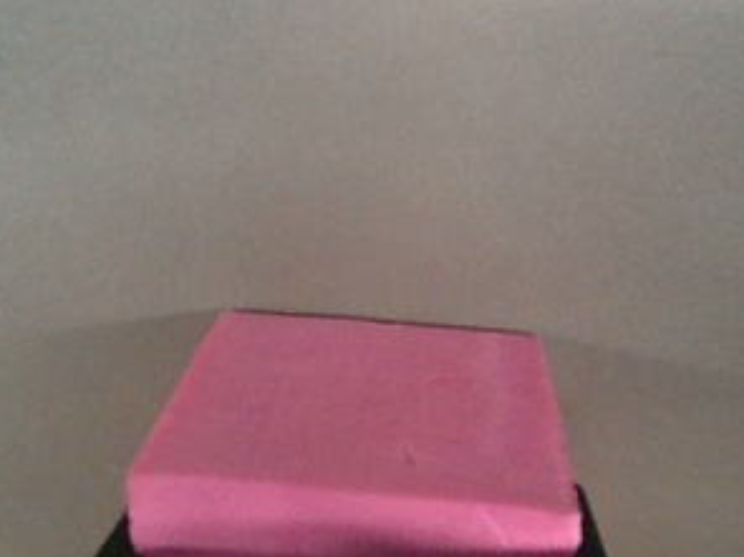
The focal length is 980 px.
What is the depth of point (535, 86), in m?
0.167
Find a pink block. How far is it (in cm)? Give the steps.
Location: (356, 510)
Edges: (139, 549), (573, 549)
Span in pixels = 573 - 139 = 434 px
Actual span ≈ 5.9 cm
Distance from the camera = focal length · actual span / span in pixels = 980 · 5.9 / 434 = 13.3 cm
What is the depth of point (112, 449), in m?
0.193
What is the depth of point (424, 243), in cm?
17.7
